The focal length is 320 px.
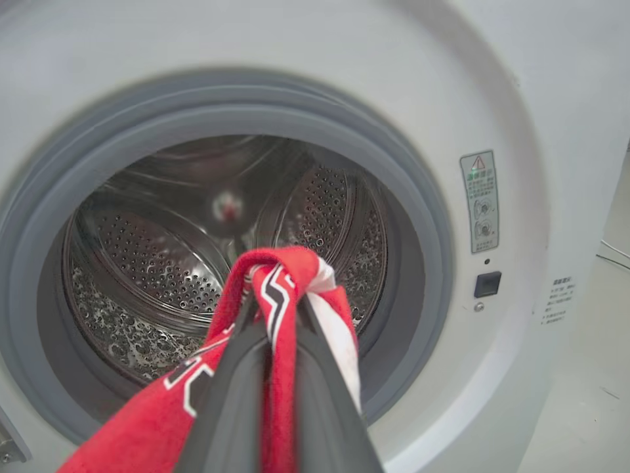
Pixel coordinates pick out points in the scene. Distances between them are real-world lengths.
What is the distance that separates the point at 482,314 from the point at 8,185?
13.69 inches

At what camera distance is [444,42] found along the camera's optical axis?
19.4 cm

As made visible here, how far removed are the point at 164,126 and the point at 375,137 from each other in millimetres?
125

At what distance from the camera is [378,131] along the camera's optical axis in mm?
206

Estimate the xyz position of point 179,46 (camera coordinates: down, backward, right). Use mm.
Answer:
(-95, -156, -67)

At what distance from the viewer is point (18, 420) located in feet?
0.648

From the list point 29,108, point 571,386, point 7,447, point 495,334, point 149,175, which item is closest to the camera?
point 29,108

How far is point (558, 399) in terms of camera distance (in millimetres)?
779

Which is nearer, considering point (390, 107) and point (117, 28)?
point (117, 28)

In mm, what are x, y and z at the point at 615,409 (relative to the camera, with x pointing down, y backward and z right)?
(409, -767, 711)

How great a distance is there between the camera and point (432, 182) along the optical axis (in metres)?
0.232

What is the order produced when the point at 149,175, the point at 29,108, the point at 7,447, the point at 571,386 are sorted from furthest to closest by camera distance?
the point at 571,386 > the point at 149,175 > the point at 7,447 > the point at 29,108

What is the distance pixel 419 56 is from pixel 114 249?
52.8 centimetres

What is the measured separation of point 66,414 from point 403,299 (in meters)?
0.277

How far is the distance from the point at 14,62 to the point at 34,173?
53 mm

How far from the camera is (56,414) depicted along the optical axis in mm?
206

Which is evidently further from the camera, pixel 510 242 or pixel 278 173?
pixel 278 173

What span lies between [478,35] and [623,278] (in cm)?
144.1

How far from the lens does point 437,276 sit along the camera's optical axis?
0.827 feet

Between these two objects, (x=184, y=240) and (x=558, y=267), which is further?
(x=184, y=240)

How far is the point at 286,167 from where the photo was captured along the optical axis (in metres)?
0.538

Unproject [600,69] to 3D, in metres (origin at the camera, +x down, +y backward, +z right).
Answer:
(-0.107, -0.219, 0.184)

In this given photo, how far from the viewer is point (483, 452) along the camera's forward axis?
364mm
